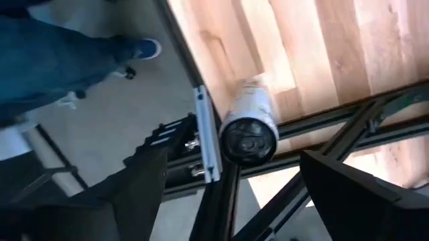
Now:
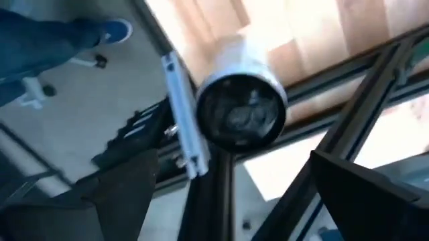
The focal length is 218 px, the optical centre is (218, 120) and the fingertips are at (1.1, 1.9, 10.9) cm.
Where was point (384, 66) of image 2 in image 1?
[359, 117]
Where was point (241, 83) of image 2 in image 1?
[251, 122]
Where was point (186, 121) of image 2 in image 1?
[207, 138]
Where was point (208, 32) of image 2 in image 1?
[232, 74]
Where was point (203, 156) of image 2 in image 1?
[217, 167]
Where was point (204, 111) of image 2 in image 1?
[225, 136]
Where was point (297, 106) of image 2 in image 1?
[296, 138]
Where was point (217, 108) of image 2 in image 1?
[234, 135]
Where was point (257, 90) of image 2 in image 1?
[260, 127]
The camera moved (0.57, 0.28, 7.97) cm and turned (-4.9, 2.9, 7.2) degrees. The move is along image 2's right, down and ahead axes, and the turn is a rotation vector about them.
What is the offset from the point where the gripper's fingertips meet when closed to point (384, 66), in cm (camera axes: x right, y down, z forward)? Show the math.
Same point in image 1: (359, 117)
Lens distortion: small
With the camera's turn undone = (359, 117) rotated by (4.9, -2.9, -7.2) degrees = (342, 82)
Parallax in x = 342 - 384 = -42 px
Pixels from centre = 342 - 218 = 124 px
Depth = (focal length * move right - pixels from centre * move ahead) / parallax = (218 * 0.57 - 124 * 7.97) / (-42) = (124.26 - 988.28) / (-42) = -864.02 / (-42) = 20.6 cm
Right of the camera ~ 15.9 cm
Down from the camera ~ -5.1 cm
From the fingertips = (right, down, depth) - fingertips = (15.9, -5.1, 20.6) - (1.1, 1.9, 10.9) = (14.8, -7.0, 9.7) cm
If I closed now, would that point be between the fingertips? no
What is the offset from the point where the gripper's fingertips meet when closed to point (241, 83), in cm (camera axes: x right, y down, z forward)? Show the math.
Same point in image 1: (251, 122)
Lens distortion: small
With the camera's turn undone = (251, 122) rotated by (4.9, -2.9, -7.2) degrees = (239, 100)
Parallax in y = 100 - 83 = 17 px
Pixels from centre = 100 - 120 = -20 px
Depth = (focal length * move down - pixels from centre * move ahead) / parallax = (218 * 0.28 - (-20) * 7.97) / 17 = (61.04 - (-159.4)) / 17 = 220.44 / 17 = 13.0 cm
Right of the camera = (x - centre x) * depth / focal length = (241 - 218) * 13.0 / 218 = 1.4 cm
Down from the camera = (y - centre y) * depth / focal length = (83 - 120) * 13.0 / 218 = -2.2 cm
From the fingertips = (right, down, depth) - fingertips = (1.4, -2.2, 13.0) - (1.1, 1.9, 10.9) = (0.3, -4.1, 2.1) cm
If I closed now, would that point be between the fingertips? no
